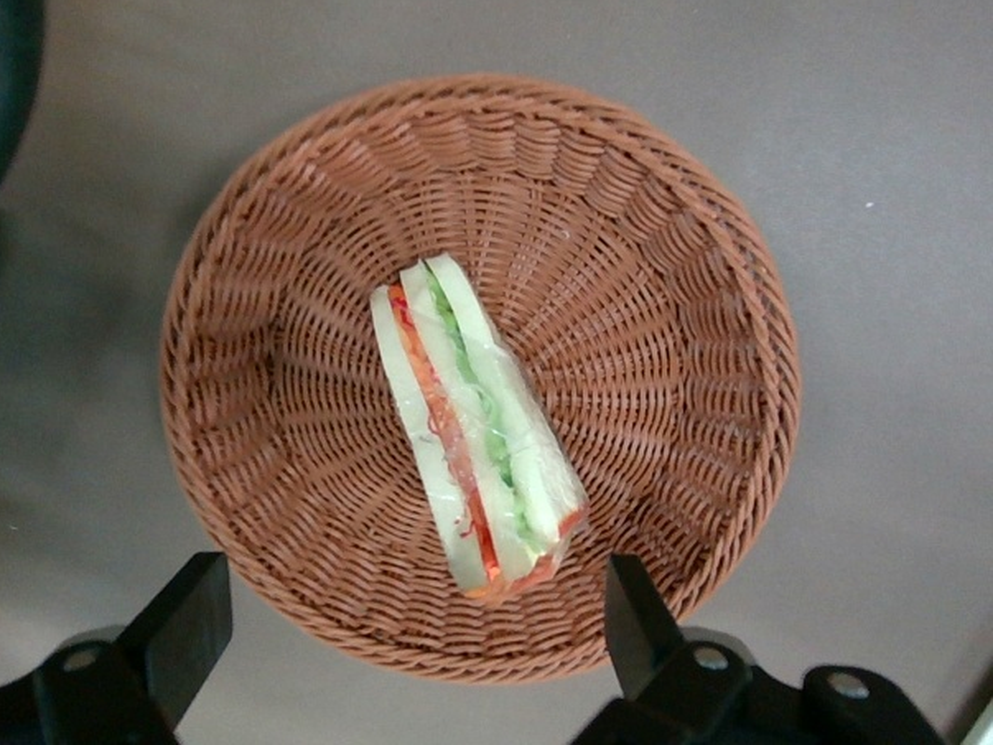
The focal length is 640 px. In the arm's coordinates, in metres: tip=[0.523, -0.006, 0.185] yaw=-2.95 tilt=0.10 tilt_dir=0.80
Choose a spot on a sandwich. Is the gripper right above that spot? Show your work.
Sandwich: pixel (471, 431)
Going straight down, the gripper lands at: (456, 441)
Offset right in the image: about 0.006 m
Offset up in the image: about 0.003 m
Image right, in the arm's axes = (cos(yaw), sin(yaw)) = (cos(-2.95), sin(-2.95)) = (-0.982, -0.190)
Image up, in the arm's axes = (-sin(yaw), cos(yaw)) = (0.190, -0.982)
Move = offset right * image right + offset up * image up = 0.006 * (-0.982, -0.190) + 0.003 * (0.190, -0.982) = (-0.005, -0.004) m
Target = tip + move = (0.523, -0.006) + (-0.005, -0.004) = (0.518, -0.010) m
Length of the move = sqrt((-0.005)^2 + (-0.004)^2) = 0.006 m
Lined up (within 0.02 m)? 0.006 < 0.02, so yes
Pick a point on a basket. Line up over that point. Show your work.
Basket: pixel (285, 284)
Going straight down, the gripper lands at: (456, 441)
Offset right in the image: about -0.096 m
Offset up in the image: about 0.052 m
Image right, in the arm's axes = (cos(yaw), sin(yaw)) = (cos(-2.95), sin(-2.95)) = (-0.982, -0.190)
Image up, in the arm's axes = (-sin(yaw), cos(yaw)) = (0.190, -0.982)
Move = offset right * image right + offset up * image up = -0.096 * (-0.982, -0.190) + 0.052 * (0.190, -0.982) = (0.104, -0.033) m
Target = tip + move = (0.523, -0.006) + (0.104, -0.033) = (0.627, -0.039) m
Length of the move = sqrt(0.104^2 + (-0.033)^2) = 0.109 m
Lined up before moving (within 0.02 m)? 0.109 >= 0.02, so no
